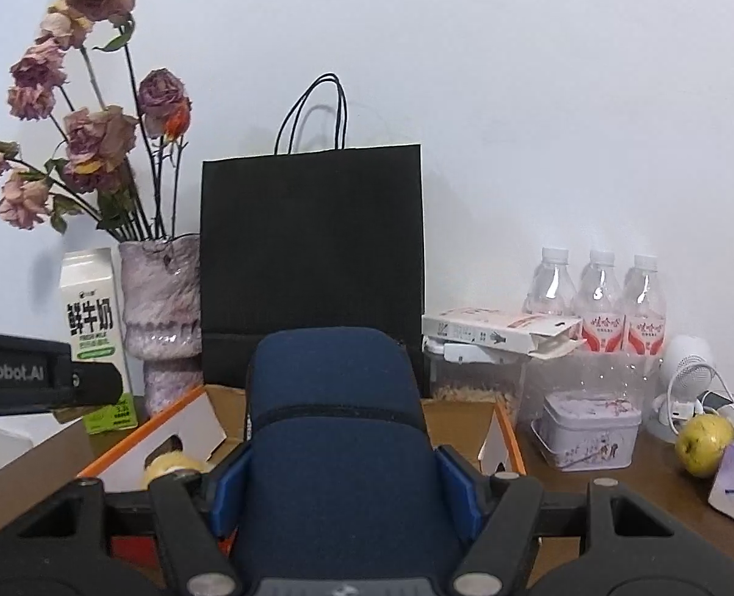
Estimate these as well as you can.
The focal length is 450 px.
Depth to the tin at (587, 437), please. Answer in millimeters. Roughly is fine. Its depth is about 416 mm.
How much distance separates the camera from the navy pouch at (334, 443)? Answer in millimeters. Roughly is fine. 121 mm, roughly.
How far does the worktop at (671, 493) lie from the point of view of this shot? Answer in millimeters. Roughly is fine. The depth is 355 mm.
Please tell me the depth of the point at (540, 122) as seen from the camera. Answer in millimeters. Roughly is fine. It's 508 mm away.
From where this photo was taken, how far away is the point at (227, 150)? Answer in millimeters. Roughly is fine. The camera is 582 mm from the point at (227, 150).
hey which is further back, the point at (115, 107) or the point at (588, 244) The point at (588, 244) is the farther one.
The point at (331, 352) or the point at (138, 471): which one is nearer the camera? The point at (331, 352), it seems.
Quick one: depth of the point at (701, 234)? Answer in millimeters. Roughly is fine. It's 486 mm away.
